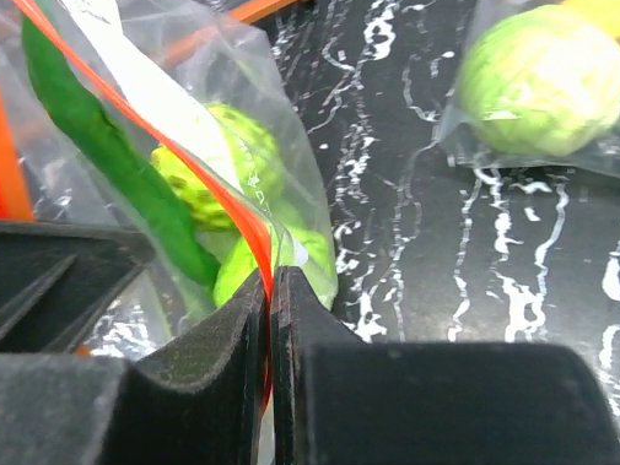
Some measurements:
Pixel (187, 410) and the pale-green cabbage-like ball located at (538, 76) are 28.5 centimeters apart.
Of pixel (537, 281) and the pale-green cabbage-like ball located at (538, 76), the lower depth value goes to the pale-green cabbage-like ball located at (538, 76).
The photo places pixel (187, 410) at a depth of 4.8 centimeters.
Going straight from pixel (74, 225) to pixel (415, 282) covers 23.7 centimeters.
In this image, the depth of pixel (459, 102) is roughly 30.8 centimeters.
The real-world distance between pixel (459, 102) and pixel (23, 318) is approximately 26.7 centimeters.
From where the picture was taken, pixel (23, 318) is about 15.9 centimeters away.
In the comparison between pixel (415, 282) and pixel (74, 225), the closer to the camera is pixel (74, 225).
